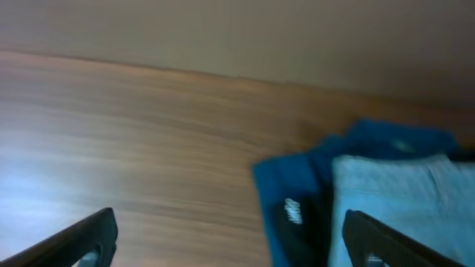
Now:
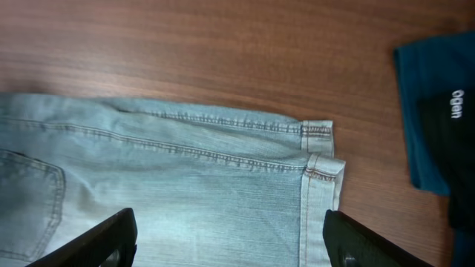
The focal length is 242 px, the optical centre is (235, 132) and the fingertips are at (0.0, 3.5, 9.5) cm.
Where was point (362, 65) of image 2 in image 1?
[230, 180]
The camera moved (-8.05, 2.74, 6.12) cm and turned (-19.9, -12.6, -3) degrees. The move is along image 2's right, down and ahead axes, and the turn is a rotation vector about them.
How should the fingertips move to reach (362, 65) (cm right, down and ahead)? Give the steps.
In image 1: (230, 180)
Lens distortion: small
With the camera's turn undone = (230, 180) rotated by (19.9, 12.6, 3) degrees = (284, 96)
Shift in x = 284 − 362 = -78 px
Pixels from centre = 284 − 235 = 49 px
Depth = (focal length × move right − pixels from centre × move ahead) ÷ shift = (242 × (-8.05) − 49 × 6.12) ÷ (-78) = (-1948.1 − 299.88) ÷ (-78) = -2247.98 ÷ (-78) = 28.8 cm
Right of the camera ≈ 15.3 cm
Down from the camera ≈ -8.1 cm
From the fingertips = (right, down, depth) − fingertips = (15.3, -8.1, 28.8) − (0.0, 3.5, 9.5) = (15.3, -11.6, 19.3) cm
Would the fingertips close on that exact spot? no
